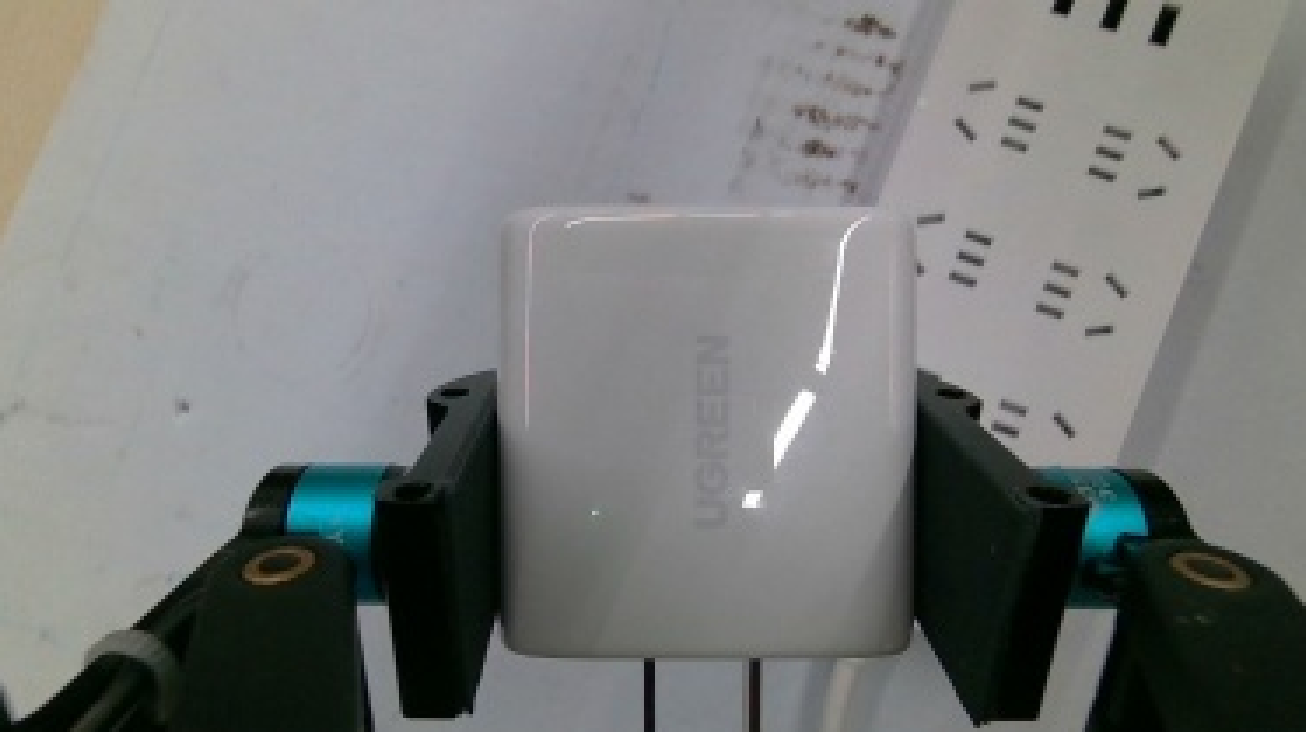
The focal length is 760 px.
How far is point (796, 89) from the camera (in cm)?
25.2
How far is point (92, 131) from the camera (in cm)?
27.6
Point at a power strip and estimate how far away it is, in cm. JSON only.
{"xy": [1076, 117], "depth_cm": 21.5}
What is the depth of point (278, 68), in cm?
27.0
